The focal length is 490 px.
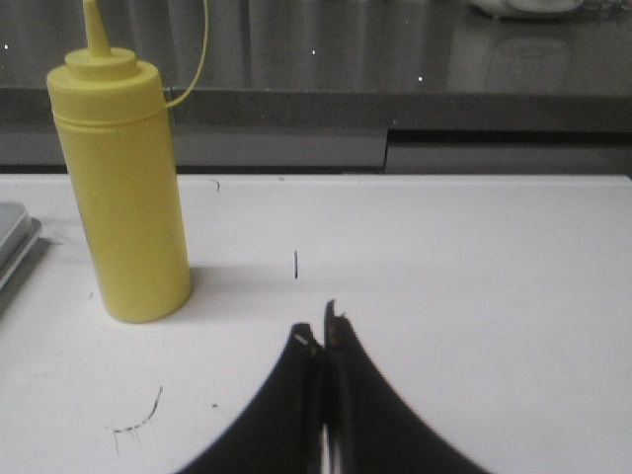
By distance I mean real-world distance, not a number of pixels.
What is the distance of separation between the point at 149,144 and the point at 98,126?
2.9cm

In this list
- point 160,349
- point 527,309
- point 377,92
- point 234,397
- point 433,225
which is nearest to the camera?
point 234,397

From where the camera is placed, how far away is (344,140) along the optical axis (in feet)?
1.76

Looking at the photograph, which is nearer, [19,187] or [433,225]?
[433,225]

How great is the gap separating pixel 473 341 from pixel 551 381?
52mm

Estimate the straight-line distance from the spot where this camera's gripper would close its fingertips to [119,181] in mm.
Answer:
212

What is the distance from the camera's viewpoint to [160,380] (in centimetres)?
30.1

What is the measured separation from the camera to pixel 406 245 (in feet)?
1.43

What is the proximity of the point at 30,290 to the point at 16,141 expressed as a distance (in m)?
0.22

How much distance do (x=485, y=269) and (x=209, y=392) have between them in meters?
0.24

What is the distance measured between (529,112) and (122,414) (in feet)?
1.53

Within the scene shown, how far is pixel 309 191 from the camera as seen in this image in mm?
514

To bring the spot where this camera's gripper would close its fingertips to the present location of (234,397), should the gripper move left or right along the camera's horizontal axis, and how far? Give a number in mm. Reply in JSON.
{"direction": "left", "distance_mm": 50}

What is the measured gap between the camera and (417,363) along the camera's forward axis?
12.52 inches

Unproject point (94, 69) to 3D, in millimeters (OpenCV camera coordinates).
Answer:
(-117, -84, 263)

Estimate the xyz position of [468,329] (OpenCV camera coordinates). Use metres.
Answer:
(0.110, 0.074, 0.347)

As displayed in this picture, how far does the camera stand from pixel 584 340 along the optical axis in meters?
0.34

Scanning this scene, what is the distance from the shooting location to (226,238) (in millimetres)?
436

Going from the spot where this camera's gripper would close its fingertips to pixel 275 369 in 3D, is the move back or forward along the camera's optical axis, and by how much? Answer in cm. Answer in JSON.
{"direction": "back", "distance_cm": 2.7}

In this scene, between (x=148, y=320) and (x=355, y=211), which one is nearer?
(x=148, y=320)

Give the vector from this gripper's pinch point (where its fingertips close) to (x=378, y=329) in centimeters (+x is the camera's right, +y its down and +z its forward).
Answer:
(4.3, 4.1, 22.8)

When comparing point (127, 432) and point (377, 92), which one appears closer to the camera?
point (127, 432)

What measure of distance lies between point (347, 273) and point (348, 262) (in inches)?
0.61

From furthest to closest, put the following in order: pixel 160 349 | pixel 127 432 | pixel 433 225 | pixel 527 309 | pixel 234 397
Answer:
1. pixel 433 225
2. pixel 527 309
3. pixel 160 349
4. pixel 234 397
5. pixel 127 432

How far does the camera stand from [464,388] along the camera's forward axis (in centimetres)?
30.3

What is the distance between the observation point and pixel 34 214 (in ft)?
1.50

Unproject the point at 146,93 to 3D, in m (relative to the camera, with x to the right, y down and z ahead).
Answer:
(-0.094, -0.074, 0.275)
